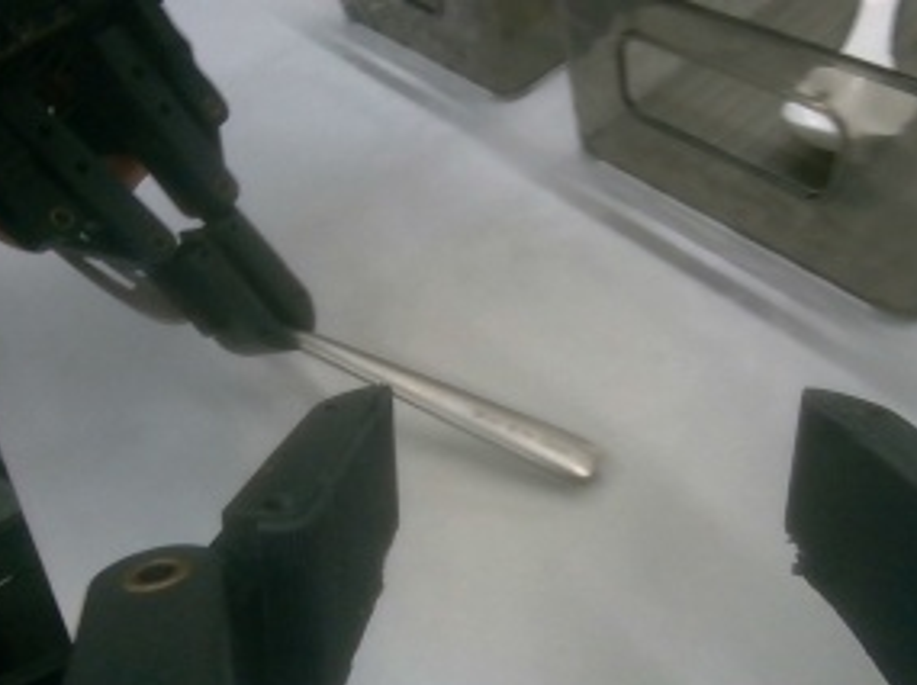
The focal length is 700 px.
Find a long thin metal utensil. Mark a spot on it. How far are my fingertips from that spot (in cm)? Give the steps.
Where the fingertips would meet: pixel (585, 427), depth ~ 11.2 cm
Long thin metal utensil: pixel (538, 442), depth ~ 20.9 cm
Forward = object depth - fingertip depth = 20.9 - 11.2 = 9.7 cm
Right of the fingertips ~ -0.6 cm
Down from the fingertips ~ 1.0 cm
Distance = sqrt(forward**2 + right**2 + down**2) = sqrt(9.7**2 + (-0.6)**2 + 1.0**2) = 9.8 cm
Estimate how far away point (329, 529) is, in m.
0.072
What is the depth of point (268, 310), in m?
0.208
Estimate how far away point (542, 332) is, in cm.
23.7
